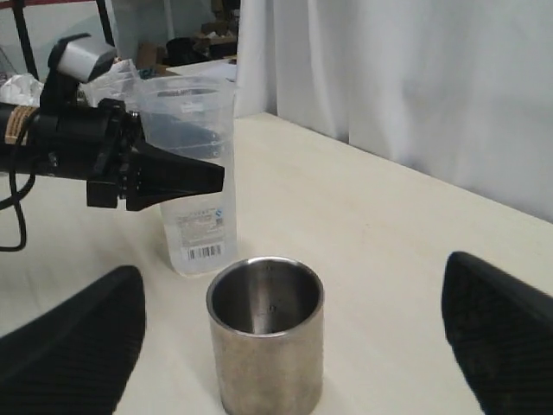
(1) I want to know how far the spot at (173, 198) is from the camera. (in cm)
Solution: 33.5 centimeters.
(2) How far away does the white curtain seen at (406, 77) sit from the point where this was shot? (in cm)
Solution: 55.9 centimeters.
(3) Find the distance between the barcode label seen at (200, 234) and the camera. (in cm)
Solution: 37.3 centimeters.
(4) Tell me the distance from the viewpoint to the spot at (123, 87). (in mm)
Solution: 2652 millimeters.
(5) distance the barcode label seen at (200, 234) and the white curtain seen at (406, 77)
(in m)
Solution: 0.354 meters.
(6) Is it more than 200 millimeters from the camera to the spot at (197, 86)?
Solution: Yes.
